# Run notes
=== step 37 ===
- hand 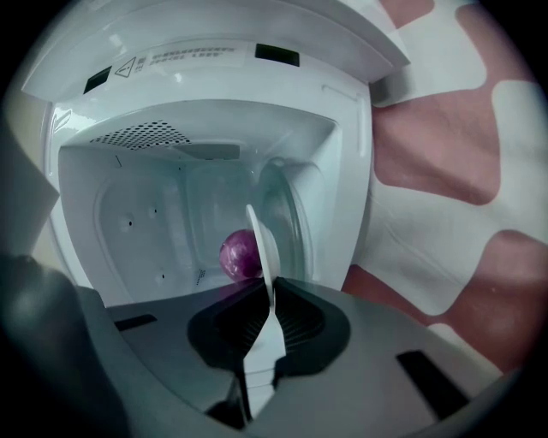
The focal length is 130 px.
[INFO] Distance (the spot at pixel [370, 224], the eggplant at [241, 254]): 107 mm
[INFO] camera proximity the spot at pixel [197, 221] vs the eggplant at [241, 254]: the eggplant at [241, 254]
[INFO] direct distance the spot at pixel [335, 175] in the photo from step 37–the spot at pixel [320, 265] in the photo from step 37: 60 mm
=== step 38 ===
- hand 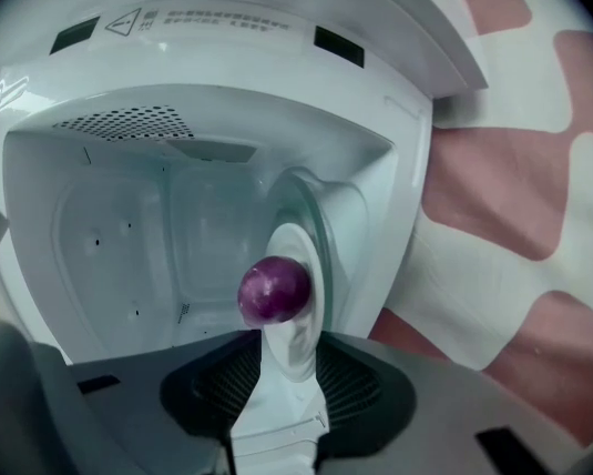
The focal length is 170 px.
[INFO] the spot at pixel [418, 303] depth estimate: 91 mm
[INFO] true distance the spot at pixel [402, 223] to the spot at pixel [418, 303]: 55 mm
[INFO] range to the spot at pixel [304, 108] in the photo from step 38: 54 mm
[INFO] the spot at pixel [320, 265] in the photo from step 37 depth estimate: 84 mm
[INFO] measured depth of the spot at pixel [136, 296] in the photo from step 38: 164 mm
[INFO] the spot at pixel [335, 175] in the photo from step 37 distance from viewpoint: 67 mm
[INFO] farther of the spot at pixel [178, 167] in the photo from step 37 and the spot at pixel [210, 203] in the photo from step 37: the spot at pixel [210, 203] in the photo from step 37
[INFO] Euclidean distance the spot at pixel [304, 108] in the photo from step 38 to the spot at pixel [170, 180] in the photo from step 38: 259 mm
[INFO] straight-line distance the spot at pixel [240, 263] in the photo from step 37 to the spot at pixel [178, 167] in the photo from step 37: 237 mm
